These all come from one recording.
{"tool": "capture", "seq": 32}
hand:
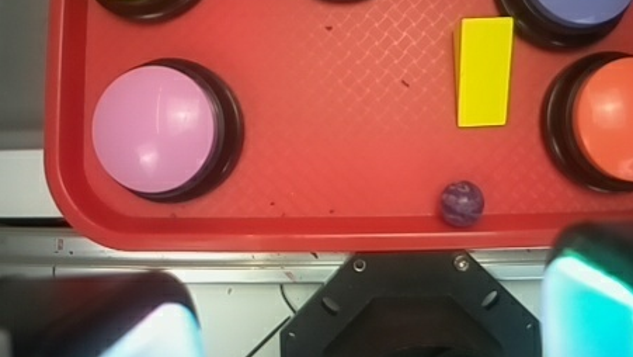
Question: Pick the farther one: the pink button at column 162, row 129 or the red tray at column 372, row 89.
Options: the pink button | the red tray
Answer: the red tray

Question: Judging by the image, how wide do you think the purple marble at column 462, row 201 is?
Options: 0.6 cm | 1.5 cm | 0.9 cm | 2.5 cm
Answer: 2.5 cm

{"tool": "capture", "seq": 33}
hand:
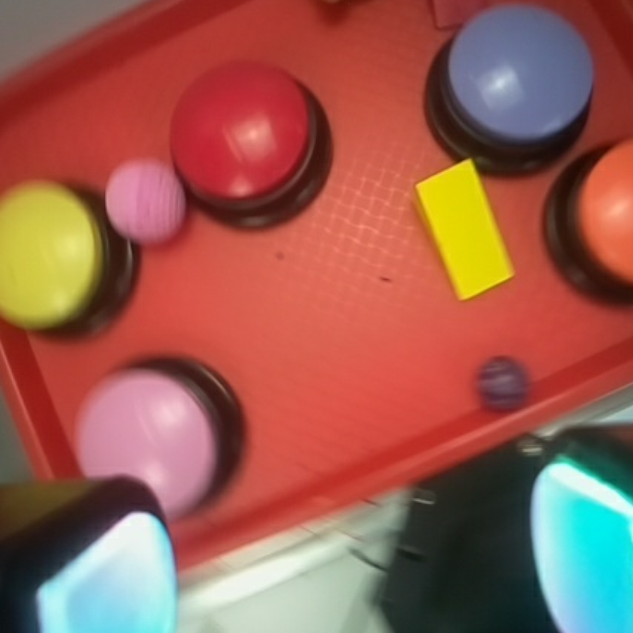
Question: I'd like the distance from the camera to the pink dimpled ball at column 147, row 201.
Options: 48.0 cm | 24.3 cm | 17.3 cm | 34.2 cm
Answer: 24.3 cm

